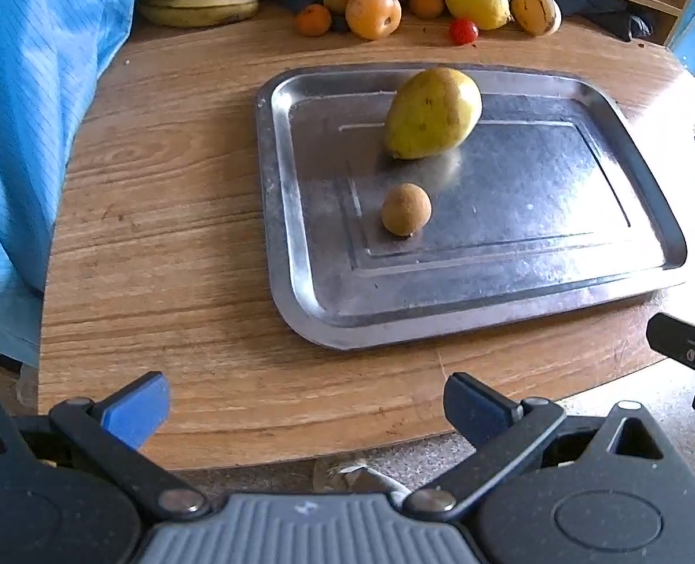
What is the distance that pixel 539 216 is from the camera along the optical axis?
26.3cm

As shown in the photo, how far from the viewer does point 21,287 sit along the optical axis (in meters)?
0.26

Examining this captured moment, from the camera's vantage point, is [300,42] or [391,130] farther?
[300,42]

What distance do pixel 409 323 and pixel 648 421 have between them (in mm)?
137

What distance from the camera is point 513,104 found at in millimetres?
305

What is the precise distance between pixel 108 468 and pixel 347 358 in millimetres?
156

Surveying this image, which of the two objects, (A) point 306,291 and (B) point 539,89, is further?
(B) point 539,89

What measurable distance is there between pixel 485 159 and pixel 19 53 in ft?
1.03

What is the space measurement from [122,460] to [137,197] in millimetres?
216

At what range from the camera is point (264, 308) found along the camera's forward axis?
22.1cm

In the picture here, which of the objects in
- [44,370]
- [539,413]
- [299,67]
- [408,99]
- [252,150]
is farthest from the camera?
[299,67]

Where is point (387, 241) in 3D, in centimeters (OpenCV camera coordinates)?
(2.3, -2.3, 24.4)

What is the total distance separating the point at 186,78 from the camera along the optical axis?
292 mm

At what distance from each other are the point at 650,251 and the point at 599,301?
88 millimetres

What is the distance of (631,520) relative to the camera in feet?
0.16

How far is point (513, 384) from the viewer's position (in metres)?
0.22

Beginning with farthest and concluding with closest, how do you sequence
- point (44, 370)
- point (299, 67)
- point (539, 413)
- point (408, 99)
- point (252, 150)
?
point (299, 67) > point (252, 150) > point (408, 99) > point (44, 370) > point (539, 413)

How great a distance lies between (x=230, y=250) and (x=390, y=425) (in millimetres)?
127

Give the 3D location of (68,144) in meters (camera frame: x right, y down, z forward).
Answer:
(-0.200, -0.100, 0.250)

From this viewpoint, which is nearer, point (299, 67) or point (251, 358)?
point (251, 358)

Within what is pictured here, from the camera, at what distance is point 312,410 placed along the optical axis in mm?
201

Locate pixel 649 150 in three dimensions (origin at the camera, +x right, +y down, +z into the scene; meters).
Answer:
(0.280, -0.116, 0.306)

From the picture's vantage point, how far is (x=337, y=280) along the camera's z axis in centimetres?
23.1
